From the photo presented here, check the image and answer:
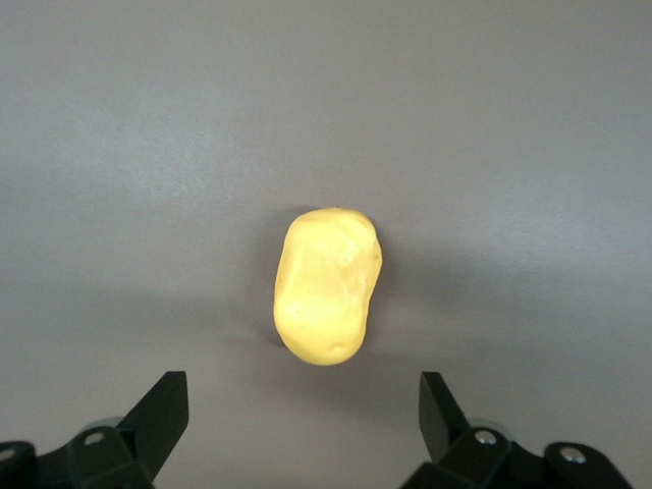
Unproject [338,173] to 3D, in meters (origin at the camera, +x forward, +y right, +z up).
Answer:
(0.248, 0.006, 0.047)

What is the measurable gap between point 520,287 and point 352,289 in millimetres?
126

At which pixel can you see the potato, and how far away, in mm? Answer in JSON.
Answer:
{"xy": [327, 286], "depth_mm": 200}

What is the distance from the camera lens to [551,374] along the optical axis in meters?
0.264

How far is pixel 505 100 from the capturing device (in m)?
0.249

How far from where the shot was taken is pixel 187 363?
0.253 m

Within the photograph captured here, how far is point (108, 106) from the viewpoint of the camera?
0.241 m

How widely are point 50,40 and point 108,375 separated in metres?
0.210

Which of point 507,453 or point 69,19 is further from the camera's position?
point 69,19

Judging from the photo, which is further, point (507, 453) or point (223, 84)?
point (223, 84)

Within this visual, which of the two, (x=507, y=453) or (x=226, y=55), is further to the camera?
(x=226, y=55)

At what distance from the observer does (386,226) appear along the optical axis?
0.252 meters

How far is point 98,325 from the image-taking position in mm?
250

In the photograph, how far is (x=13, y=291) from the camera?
247 mm

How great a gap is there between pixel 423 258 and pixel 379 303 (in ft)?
0.132

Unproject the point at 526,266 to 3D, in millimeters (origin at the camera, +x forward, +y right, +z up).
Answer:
(257, 129, -11)

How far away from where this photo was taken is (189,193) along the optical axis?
0.246m

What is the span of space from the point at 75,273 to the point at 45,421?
0.325ft
